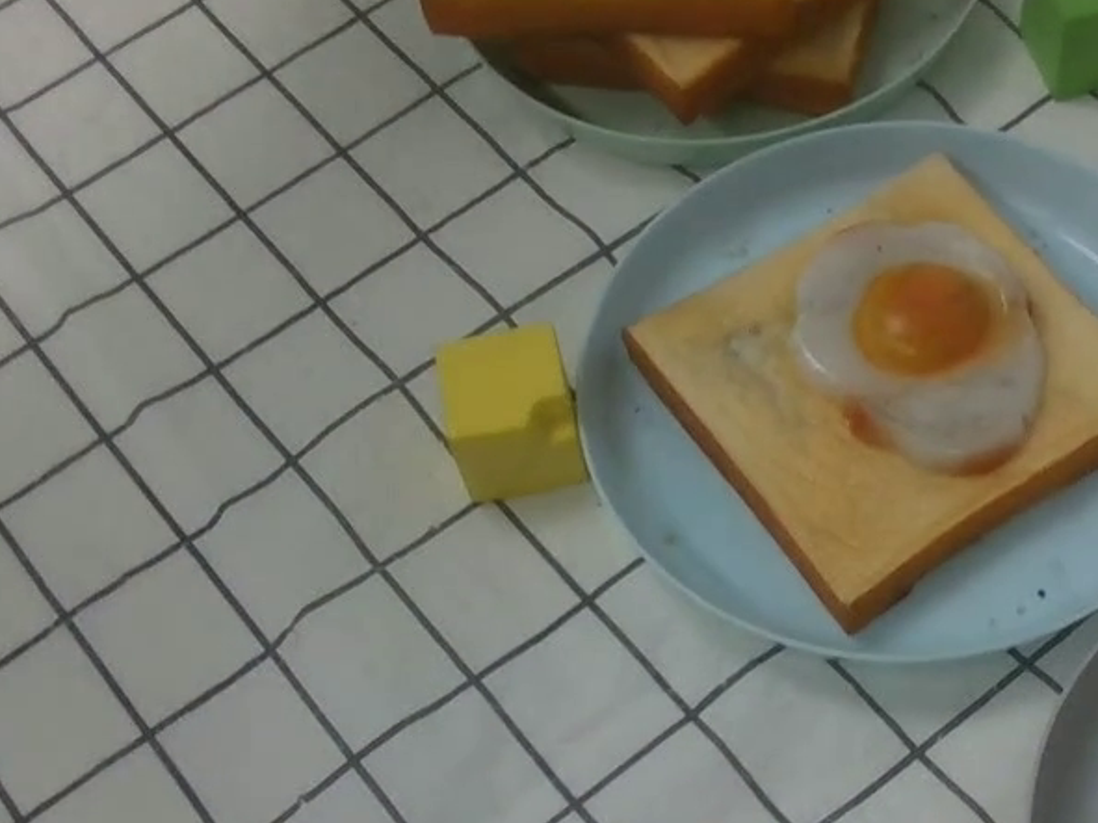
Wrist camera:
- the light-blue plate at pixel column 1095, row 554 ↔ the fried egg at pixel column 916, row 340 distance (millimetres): 79
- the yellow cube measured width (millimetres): 38
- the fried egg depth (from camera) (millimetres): 479
